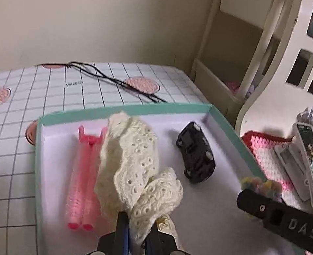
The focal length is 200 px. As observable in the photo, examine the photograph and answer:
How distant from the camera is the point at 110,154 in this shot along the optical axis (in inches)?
4.85

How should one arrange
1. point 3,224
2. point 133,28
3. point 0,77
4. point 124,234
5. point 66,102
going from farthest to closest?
point 133,28 → point 0,77 → point 66,102 → point 3,224 → point 124,234

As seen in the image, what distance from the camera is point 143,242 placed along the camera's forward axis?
9.0 centimetres

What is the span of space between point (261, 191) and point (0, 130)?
30.5 cm

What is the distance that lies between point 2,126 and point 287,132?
50.3 centimetres

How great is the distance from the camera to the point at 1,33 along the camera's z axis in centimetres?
32.3

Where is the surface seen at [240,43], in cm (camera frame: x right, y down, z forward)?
(24.7, -25.5, 52.2)

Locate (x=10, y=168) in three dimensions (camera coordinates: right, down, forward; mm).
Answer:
(-155, 37, 169)

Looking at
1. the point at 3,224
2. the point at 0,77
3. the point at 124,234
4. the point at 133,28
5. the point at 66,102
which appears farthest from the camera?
the point at 133,28

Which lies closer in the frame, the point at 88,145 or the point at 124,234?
the point at 124,234

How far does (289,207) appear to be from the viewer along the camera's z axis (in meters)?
0.091

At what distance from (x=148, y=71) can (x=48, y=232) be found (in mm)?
350

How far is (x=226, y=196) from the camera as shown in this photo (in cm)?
20.5

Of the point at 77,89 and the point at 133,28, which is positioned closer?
the point at 77,89

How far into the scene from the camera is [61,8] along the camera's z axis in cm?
35.1

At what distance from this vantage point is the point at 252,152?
11.67 inches

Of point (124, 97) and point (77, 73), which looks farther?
point (77, 73)

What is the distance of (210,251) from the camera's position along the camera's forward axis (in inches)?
6.06

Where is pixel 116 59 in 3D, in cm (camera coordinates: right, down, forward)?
(-9.3, -17.5, 48.0)

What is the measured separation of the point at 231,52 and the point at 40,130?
540 mm

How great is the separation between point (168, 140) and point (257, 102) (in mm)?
155

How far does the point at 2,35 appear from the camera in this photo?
0.327 metres
